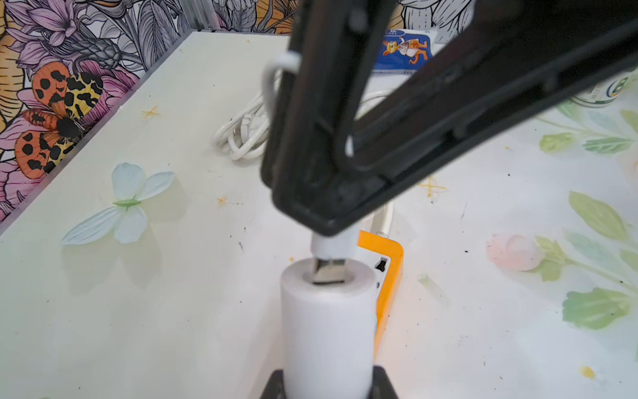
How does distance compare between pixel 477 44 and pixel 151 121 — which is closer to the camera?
pixel 477 44

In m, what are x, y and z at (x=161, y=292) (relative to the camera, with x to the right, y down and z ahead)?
(-0.138, 0.077, 0.278)

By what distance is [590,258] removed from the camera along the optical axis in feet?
0.808

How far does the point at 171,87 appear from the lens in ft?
1.541

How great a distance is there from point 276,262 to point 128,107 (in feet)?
1.094

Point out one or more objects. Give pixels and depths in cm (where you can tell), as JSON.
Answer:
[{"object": "electric toothbrush", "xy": [329, 342], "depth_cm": 7.2}, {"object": "thick coiled white cord", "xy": [240, 130]}]

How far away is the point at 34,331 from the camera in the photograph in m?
0.272

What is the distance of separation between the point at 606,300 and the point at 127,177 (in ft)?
1.542

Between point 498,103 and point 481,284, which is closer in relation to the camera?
point 498,103

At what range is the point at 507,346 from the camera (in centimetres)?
21.7

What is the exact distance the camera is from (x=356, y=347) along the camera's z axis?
0.074 meters

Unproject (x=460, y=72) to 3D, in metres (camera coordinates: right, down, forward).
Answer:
(0.028, -0.023, 0.062)

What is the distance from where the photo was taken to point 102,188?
36.4 cm

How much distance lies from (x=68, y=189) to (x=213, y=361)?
10.85 inches

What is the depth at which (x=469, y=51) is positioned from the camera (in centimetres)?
6.5

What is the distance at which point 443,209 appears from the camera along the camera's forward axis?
0.292m

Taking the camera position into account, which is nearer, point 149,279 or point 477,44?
point 477,44

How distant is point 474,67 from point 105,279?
1.105 ft
